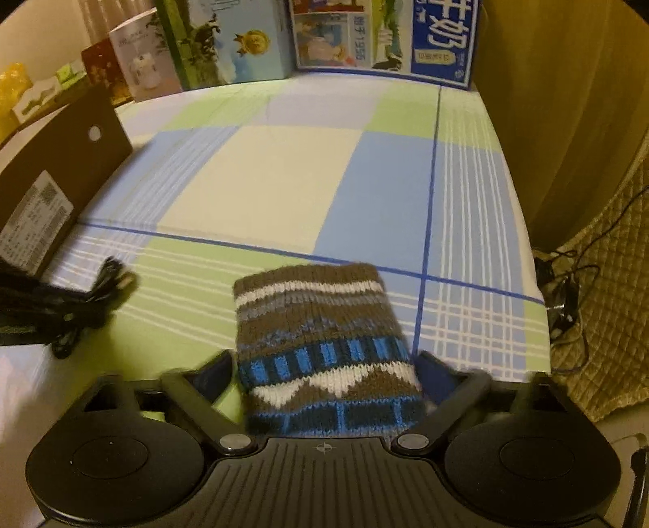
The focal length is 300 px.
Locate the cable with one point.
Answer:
(115, 276)

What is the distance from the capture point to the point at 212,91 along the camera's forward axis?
16.23 inches

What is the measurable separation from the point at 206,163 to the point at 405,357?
0.891 ft

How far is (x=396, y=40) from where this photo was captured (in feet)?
1.083

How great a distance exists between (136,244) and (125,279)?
4.1 centimetres

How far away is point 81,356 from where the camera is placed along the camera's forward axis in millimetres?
174

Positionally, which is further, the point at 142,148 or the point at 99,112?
the point at 142,148

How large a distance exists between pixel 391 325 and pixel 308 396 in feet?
0.169

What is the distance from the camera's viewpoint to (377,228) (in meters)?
0.217

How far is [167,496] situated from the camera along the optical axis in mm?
37

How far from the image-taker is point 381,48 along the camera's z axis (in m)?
0.349

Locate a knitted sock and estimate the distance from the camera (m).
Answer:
[324, 332], 0.132 m

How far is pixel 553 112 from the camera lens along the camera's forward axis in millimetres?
399

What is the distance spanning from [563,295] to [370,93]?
1.541 ft

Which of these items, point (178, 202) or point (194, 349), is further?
point (178, 202)

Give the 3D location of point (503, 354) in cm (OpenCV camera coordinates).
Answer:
(10.9, 4.5, 15.7)

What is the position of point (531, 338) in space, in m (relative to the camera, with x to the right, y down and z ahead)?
(0.134, 0.037, 0.160)

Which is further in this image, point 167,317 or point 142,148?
point 142,148

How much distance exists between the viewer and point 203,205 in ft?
0.812
